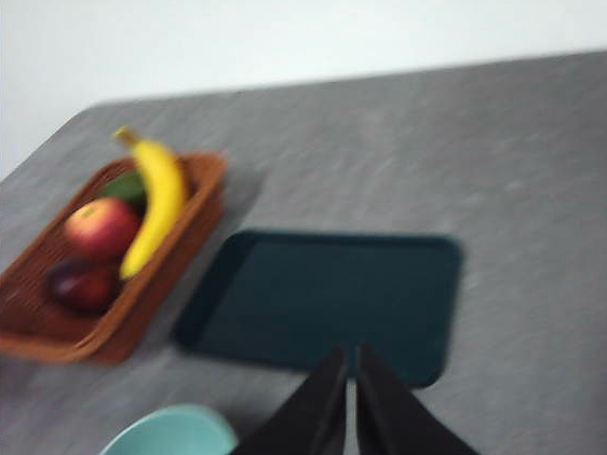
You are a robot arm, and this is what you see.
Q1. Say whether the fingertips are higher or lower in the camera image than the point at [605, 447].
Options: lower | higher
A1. higher

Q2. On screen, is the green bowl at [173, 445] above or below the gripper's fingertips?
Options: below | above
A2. below

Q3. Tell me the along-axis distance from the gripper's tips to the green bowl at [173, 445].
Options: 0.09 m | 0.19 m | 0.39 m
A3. 0.19 m

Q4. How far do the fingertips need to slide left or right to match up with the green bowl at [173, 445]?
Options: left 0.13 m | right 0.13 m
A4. left 0.13 m

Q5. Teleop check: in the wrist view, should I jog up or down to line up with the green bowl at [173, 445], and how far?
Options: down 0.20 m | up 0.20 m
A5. down 0.20 m

